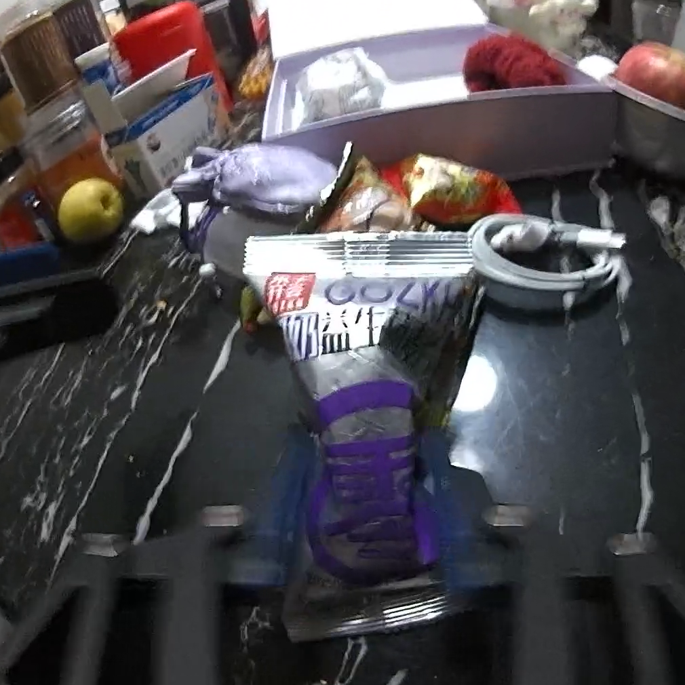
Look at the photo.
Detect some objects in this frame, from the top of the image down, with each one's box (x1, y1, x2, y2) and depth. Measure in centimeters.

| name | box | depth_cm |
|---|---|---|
| spice jar | [23, 95, 123, 210] | 25.7 |
| purple fabric pouch | [172, 143, 336, 216] | 16.0 |
| red snack packet | [382, 154, 522, 226] | 18.8 |
| yellow apple | [58, 178, 123, 243] | 25.8 |
| coiled white cable | [469, 214, 625, 311] | 16.4 |

